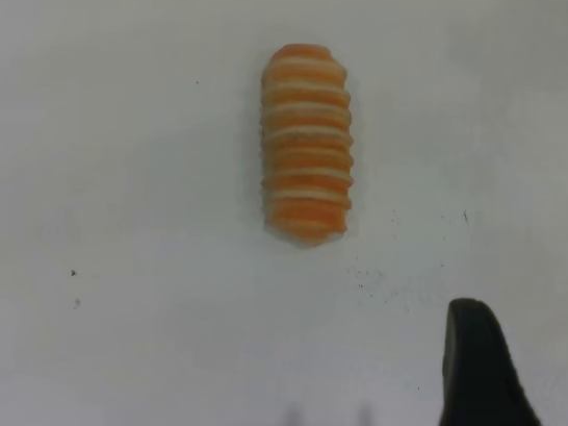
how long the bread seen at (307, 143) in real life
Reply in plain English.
Around 5.4 inches long.

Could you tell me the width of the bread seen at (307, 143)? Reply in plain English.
Around 2.3 inches, I'd say.

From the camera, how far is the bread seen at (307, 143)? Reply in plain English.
That's 15.8 inches.

